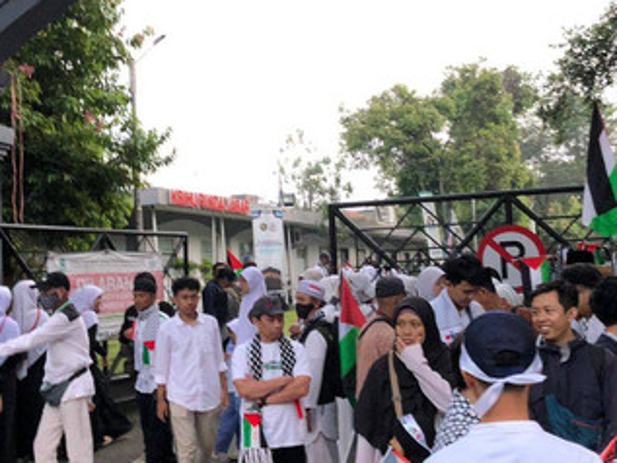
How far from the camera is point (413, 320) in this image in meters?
4.47

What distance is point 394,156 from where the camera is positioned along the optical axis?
159 feet

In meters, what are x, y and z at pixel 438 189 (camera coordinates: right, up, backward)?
(7.17, 2.30, -48.88)

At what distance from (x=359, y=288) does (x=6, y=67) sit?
26.9 ft

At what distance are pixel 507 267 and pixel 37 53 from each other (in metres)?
9.89

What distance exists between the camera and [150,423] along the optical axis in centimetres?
865

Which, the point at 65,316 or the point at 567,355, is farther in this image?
the point at 65,316

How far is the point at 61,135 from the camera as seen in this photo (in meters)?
14.7

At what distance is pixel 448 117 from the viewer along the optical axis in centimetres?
4778

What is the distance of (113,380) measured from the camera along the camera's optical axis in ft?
38.3

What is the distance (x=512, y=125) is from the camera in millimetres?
48194

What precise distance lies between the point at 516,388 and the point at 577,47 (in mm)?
18678

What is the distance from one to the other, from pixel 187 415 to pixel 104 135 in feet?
31.7

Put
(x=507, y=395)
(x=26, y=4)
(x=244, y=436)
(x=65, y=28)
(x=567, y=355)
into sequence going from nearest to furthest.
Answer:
(x=507, y=395) < (x=567, y=355) < (x=244, y=436) < (x=26, y=4) < (x=65, y=28)

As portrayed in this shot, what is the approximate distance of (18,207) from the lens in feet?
44.7

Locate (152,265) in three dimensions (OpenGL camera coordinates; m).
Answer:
(-2.12, -0.46, -12.21)

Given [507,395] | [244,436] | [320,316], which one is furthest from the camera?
[320,316]

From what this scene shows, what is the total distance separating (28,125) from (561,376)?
12.0m

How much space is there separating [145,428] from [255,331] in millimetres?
2715

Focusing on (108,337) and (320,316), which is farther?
(108,337)

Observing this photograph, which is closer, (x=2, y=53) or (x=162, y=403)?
(x=162, y=403)

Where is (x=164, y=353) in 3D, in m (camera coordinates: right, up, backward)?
(-1.14, -0.96, -7.08)

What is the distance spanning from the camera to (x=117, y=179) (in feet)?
50.3
